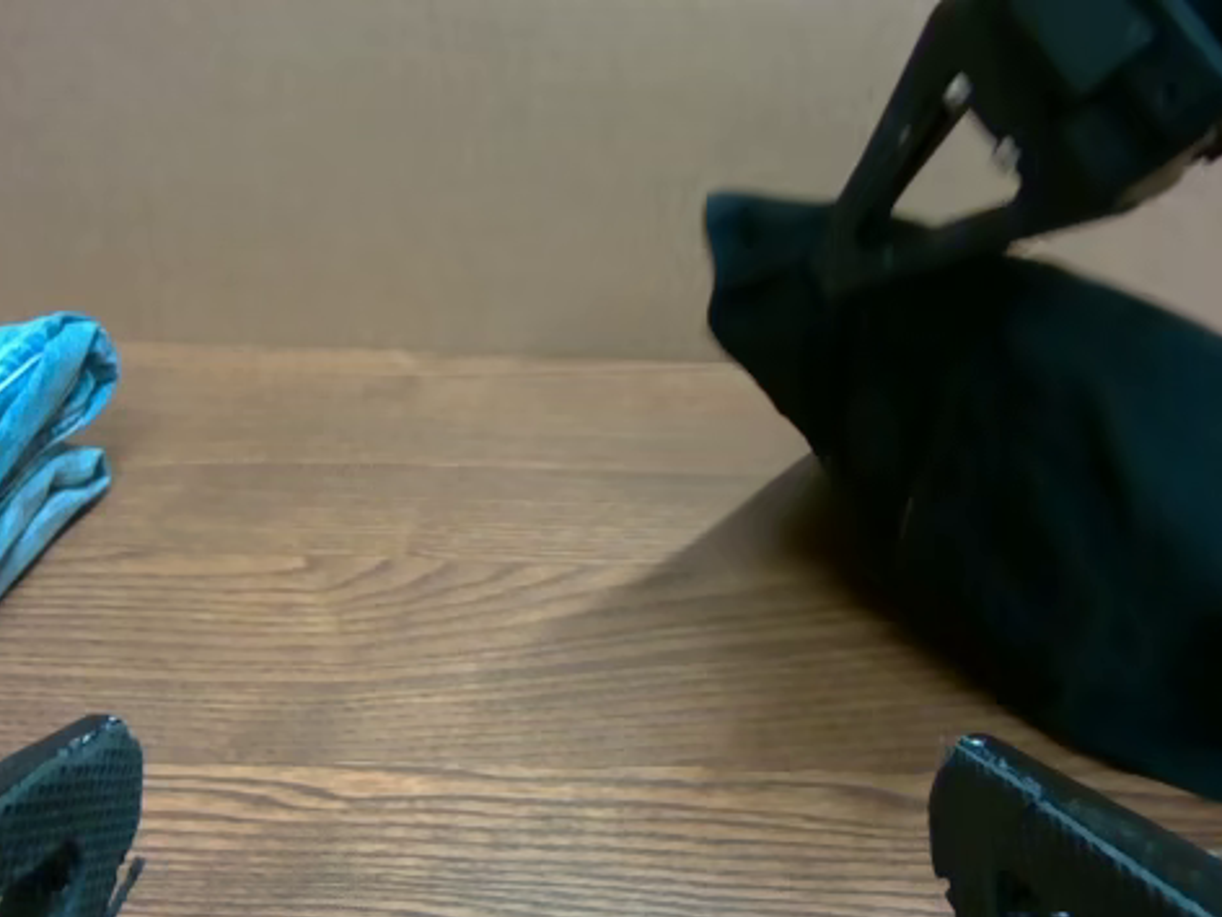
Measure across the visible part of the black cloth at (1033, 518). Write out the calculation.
Physical size ≈ 16.0 cm
Endpoints: (975, 674), (1119, 294)
Size in the image = sqrt((1119 - 975)^2 + (674 - 294)^2) = 406 px
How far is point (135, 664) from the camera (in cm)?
33.0
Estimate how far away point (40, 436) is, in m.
0.368
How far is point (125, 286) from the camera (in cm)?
59.0
